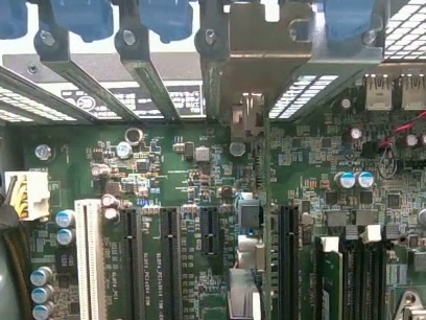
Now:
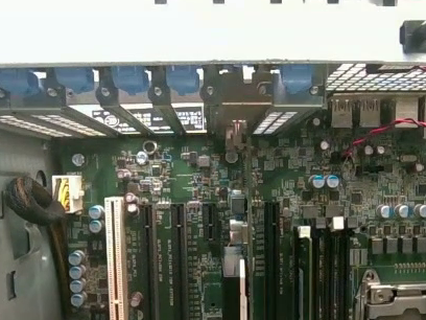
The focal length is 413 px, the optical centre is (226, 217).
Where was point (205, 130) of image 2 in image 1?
[204, 114]
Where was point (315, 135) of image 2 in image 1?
[343, 121]
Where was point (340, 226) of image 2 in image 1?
[377, 236]
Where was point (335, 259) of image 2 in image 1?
[368, 278]
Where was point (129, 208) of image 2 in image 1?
[107, 214]
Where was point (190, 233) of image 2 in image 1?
[185, 245]
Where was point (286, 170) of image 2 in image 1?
[306, 166]
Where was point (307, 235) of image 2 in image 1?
[335, 248]
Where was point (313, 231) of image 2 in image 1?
[342, 243]
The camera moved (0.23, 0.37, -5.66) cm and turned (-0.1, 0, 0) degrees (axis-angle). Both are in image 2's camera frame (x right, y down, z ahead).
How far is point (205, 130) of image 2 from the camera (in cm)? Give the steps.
In image 1: (204, 114)
Lens distortion: small
Corrected for the turn = (204, 114) rotated by (0.1, 0, 0) degrees = (204, 113)
Parallax in y = 113 - 130 = -17 px
Pixels from centre = 113 - 217 = -104 px
Depth = (focal length × move down - pixels from centre × move ahead) / parallax = (413 × 0.37 - (-104) × (-5.66)) / (-17) = (152.81 - 588.64) / (-17) = -435.83 / (-17) = 25.6 cm
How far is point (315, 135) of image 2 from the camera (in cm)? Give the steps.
In image 1: (343, 121)
Lens distortion: small
Corrected for the turn = (343, 121) rotated by (0.1, 0, 0) degrees = (343, 120)
Parallax in x = 343 - 315 = 28 px
Pixels from centre = 343 - 226 = 117 px
Depth = (focal length × move right - pixels from centre × move ahead) / parallax = (413 × 0.23 - 117 × (-5.66)) / 28 = (94.99 - (-662.22)) / 28 = 757.21 / 28 = 27.0 cm
